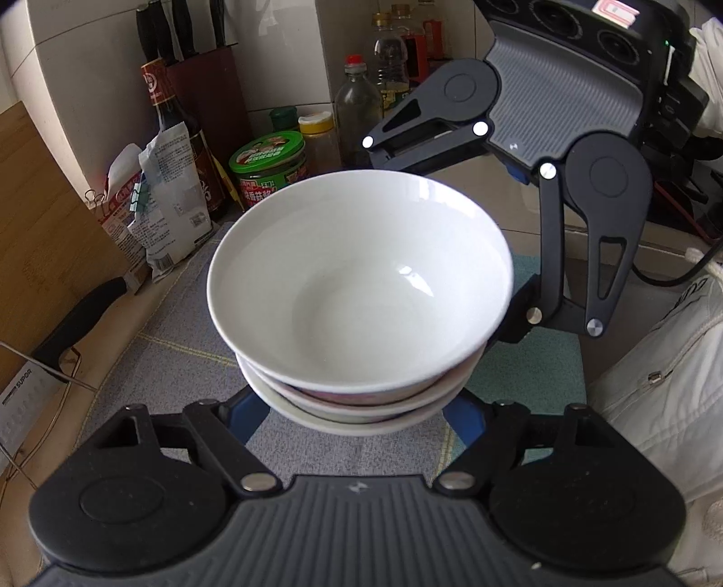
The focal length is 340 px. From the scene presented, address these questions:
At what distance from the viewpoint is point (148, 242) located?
32.9 cm

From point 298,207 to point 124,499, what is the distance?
130 millimetres

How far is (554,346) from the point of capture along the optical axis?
0.247 m

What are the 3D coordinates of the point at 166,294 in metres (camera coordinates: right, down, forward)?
(-0.220, -0.011, 0.343)

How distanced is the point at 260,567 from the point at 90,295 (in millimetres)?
322

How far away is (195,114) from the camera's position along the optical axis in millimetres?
351

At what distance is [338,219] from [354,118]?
0.336m

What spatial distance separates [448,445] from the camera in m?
0.208

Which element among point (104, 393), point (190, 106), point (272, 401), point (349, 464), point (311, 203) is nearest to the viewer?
point (272, 401)

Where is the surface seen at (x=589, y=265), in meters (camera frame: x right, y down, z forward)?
(0.092, -0.015, 0.111)

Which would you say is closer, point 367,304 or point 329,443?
point 367,304

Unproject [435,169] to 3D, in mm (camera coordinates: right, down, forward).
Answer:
(41, -70, 162)

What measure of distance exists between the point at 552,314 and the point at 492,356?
13.5 cm

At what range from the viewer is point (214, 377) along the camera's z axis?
10.38 inches

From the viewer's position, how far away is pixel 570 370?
0.229 m

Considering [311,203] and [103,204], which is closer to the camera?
[311,203]

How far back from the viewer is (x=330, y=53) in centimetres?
37.4

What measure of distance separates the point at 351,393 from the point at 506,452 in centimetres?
4.2

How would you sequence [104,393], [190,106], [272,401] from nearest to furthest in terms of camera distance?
[272,401] → [104,393] → [190,106]

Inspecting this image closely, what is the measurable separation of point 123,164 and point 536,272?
487 millimetres

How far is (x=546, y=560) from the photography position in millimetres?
35

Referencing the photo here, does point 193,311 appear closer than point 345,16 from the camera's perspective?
Yes

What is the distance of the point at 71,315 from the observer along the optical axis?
22.8 centimetres
